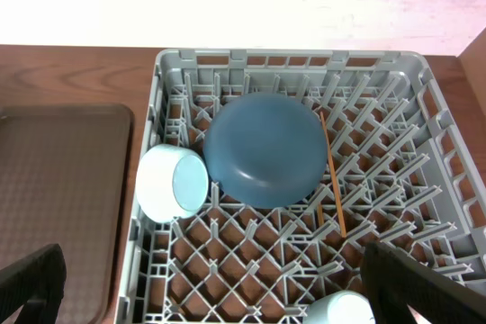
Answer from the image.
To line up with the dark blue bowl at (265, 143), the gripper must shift right.
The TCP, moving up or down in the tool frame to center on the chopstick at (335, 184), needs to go 16.8 cm down.
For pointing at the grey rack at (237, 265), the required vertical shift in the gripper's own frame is down.
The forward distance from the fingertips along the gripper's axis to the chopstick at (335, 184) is 35.6 cm.
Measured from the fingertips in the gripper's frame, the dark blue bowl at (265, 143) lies 7.4 cm right, 8.5 cm down and 33.3 cm forward.
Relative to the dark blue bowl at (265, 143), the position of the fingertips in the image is lower.
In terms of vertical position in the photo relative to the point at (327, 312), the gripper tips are further up.
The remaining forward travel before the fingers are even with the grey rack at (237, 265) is 27.0 cm.
